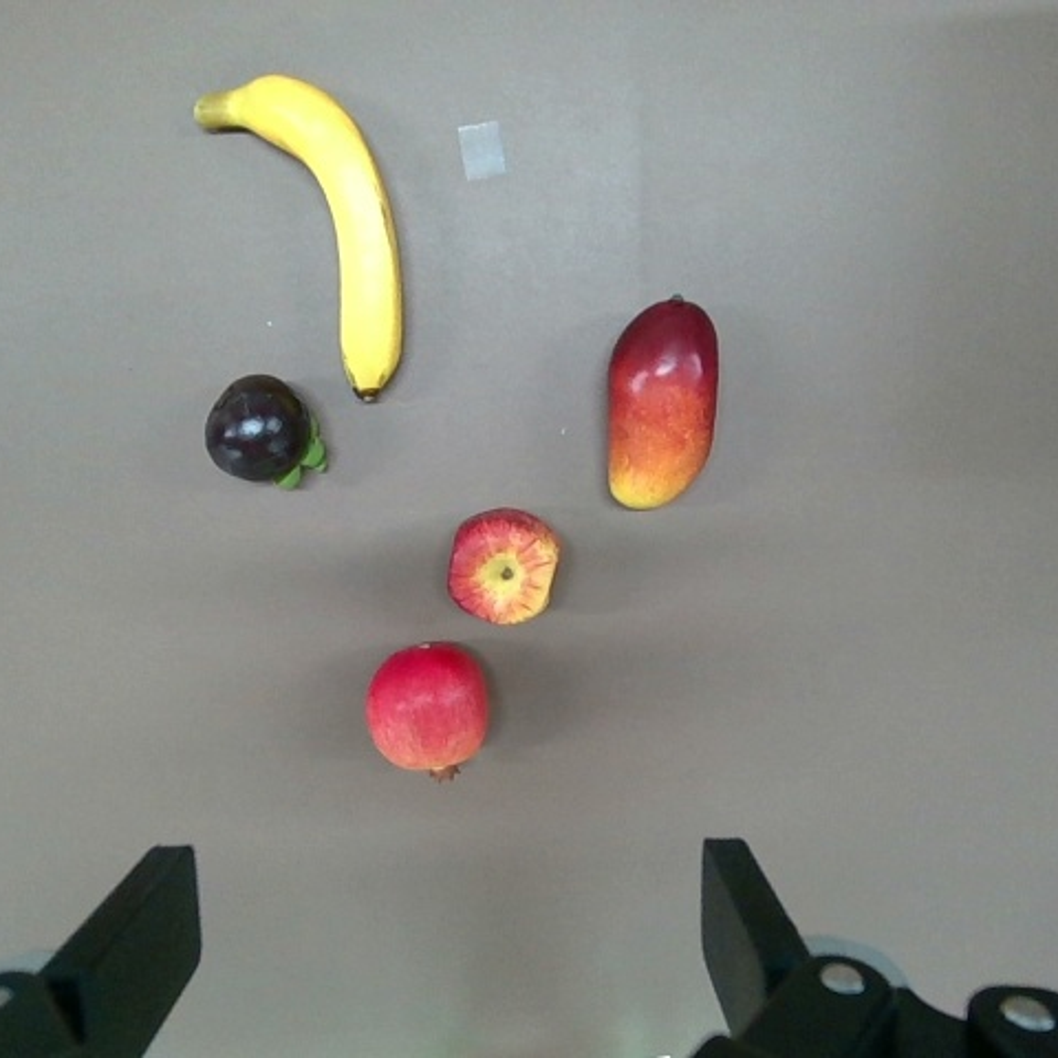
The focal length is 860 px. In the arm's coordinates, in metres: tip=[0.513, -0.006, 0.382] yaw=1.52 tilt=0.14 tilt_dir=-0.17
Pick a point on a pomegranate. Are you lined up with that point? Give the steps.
Pomegranate: at (428, 708)
Going straight down, the gripper lands at: (501, 508)
Error right in the image ≈ -0.045 m
Error up in the image ≈ -0.115 m
Image right, in the arm's axes = (cos(yaw), sin(yaw)) = (cos(1.52), sin(1.52)) = (0.051, 0.999)
Image up, in the arm's axes = (-sin(yaw), cos(yaw)) = (-0.999, 0.051)
Move = error right × image right + error up × image up = -0.045 × (0.051, 0.999) + (-0.115) × (-0.999, 0.051) = (0.113, -0.051) m
Goal = tip + move = (0.513, -0.006) + (0.113, -0.051) = (0.626, -0.057) m
Length of the move = √(0.113² + (-0.051)²) = 0.124 m
Lined up (within 0.02 m)? 0.124 ≥ 0.02, so no
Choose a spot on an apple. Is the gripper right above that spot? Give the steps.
Apple: at (505, 567)
Going straight down, the gripper lands at: (501, 508)
Error right in the image ≈ 0.003 m
Error up in the image ≈ -0.031 m
Image right, in the arm's axes = (cos(yaw), sin(yaw)) = (cos(1.52), sin(1.52)) = (0.051, 0.999)
Image up, in the arm's axes = (-sin(yaw), cos(yaw)) = (-0.999, 0.051)
Move = error right × image right + error up × image up = 0.003 × (0.051, 0.999) + (-0.031) × (-0.999, 0.051) = (0.031, 0.001) m
Goal = tip + move = (0.513, -0.006) + (0.031, 0.001) = (0.544, -0.005) m
Length of the move = √(0.031² + 0.001²) = 0.031 m
Lined up (within 0.02 m)? 0.031 ≥ 0.02, so no
